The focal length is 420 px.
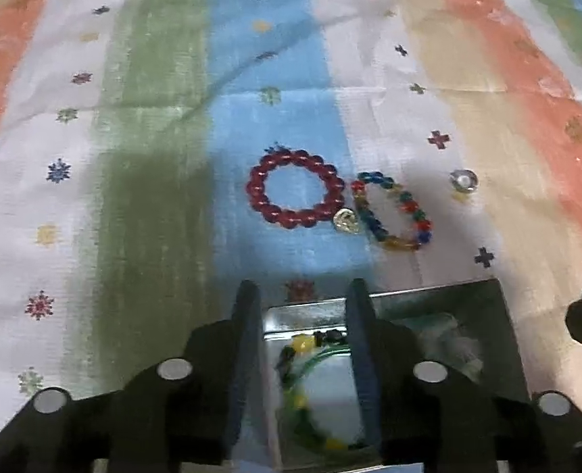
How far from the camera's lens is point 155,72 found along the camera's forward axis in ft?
1.191

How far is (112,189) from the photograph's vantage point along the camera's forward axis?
305mm

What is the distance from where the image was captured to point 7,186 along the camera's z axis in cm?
29.5

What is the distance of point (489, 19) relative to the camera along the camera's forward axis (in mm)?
448

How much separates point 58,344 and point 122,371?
5.1 cm

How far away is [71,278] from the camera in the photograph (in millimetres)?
270

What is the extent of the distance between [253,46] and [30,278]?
0.299 meters

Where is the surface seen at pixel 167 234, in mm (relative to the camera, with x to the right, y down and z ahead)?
(-89, 0, 293)

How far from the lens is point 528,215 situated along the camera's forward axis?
0.319m

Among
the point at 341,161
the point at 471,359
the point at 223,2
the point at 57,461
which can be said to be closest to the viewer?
the point at 57,461

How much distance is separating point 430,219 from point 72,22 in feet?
1.448

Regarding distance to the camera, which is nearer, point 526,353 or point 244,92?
point 526,353

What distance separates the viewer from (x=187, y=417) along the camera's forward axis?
7.4 centimetres

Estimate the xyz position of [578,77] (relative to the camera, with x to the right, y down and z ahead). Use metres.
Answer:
(0.378, -0.199, 0.420)

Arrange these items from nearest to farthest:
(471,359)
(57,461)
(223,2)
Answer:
(57,461) → (471,359) → (223,2)

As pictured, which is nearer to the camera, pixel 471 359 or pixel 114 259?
pixel 471 359

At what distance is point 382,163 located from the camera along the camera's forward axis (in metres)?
0.331

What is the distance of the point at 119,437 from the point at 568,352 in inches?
12.66

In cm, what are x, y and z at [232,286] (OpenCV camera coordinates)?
(-4.0, 3.4, 28.0)

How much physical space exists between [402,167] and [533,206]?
0.128m

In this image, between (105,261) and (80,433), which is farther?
(105,261)

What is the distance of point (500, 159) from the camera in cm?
34.3

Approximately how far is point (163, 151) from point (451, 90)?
0.281m
